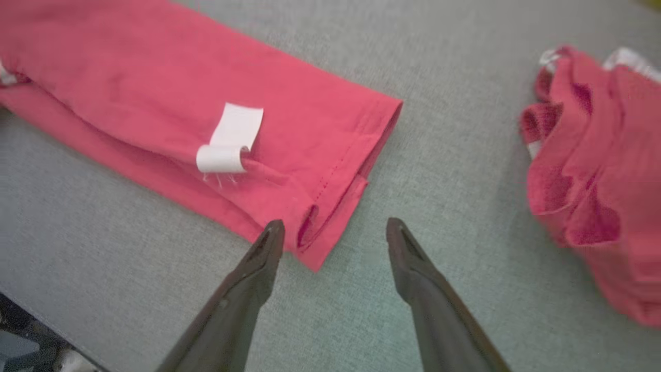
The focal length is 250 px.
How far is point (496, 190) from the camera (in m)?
0.166
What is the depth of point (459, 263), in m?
0.159
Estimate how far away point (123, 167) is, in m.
0.167
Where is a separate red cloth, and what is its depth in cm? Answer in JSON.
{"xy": [129, 68], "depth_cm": 17.5}
